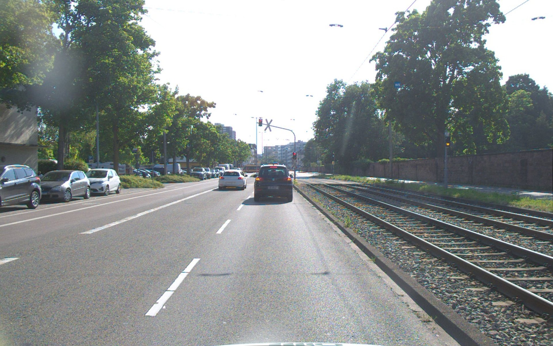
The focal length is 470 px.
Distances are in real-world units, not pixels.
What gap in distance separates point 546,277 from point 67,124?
2690cm

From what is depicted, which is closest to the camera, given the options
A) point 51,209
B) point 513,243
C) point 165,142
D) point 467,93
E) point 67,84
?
point 513,243

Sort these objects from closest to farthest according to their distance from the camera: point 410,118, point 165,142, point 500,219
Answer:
1. point 500,219
2. point 410,118
3. point 165,142

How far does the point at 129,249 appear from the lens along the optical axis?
848 cm

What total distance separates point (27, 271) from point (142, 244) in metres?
2.52

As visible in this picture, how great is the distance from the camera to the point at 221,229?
1127cm

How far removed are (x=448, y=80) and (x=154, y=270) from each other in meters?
38.5

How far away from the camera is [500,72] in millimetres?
39248

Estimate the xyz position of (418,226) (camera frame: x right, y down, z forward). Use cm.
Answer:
(375, 146, 1273)

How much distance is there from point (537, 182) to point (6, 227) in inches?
983

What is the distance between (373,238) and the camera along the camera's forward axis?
9962mm

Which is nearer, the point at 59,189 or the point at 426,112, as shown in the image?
the point at 59,189

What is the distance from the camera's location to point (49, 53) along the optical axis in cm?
2007

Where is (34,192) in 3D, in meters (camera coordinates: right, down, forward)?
(-10.18, 0.89, 19.16)

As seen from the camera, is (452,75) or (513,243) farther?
(452,75)

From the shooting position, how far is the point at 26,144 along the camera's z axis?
3498cm

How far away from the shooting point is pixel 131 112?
121ft

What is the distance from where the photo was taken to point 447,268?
23.6ft

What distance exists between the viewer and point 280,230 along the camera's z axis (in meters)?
11.0

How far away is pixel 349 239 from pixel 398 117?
32.6m

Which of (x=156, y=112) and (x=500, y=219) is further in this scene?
(x=156, y=112)

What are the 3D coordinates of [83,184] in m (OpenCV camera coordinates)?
(-10.29, 0.70, 24.20)

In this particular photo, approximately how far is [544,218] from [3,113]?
3527 cm
